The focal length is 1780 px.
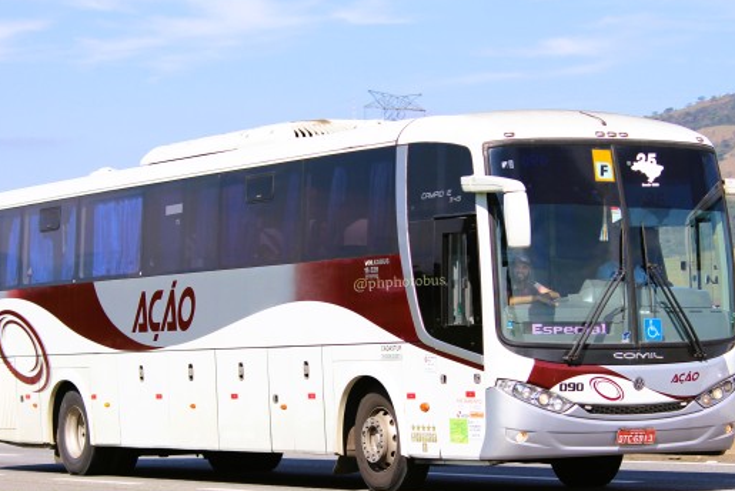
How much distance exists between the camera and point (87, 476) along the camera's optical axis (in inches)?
1008

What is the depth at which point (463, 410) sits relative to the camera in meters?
17.8

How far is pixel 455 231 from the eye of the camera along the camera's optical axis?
17.9m

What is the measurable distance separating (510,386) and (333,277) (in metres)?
3.20

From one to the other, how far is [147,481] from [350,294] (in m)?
5.73

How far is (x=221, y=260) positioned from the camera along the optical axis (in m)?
22.0

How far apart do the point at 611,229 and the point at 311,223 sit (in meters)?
3.96

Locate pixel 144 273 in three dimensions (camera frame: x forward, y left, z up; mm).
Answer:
(23845, 2974, -372)

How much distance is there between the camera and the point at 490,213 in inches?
691

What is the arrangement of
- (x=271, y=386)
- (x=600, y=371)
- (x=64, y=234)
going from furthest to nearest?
(x=64, y=234)
(x=271, y=386)
(x=600, y=371)

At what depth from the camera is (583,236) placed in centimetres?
1763

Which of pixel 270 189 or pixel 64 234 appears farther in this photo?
pixel 64 234

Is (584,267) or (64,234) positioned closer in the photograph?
(584,267)

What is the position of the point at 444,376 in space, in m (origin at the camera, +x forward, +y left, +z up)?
(18.05, -0.78, -1.32)

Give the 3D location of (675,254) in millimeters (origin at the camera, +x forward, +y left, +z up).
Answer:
(17981, -3110, -94)

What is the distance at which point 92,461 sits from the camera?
83.4ft

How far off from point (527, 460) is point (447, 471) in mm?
6788

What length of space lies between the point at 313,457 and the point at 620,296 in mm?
14267

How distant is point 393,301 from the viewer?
18778mm

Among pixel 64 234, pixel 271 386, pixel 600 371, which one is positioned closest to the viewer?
pixel 600 371

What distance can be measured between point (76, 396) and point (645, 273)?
10829 millimetres

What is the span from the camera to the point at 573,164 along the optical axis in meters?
18.0

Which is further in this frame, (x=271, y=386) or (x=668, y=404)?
(x=271, y=386)
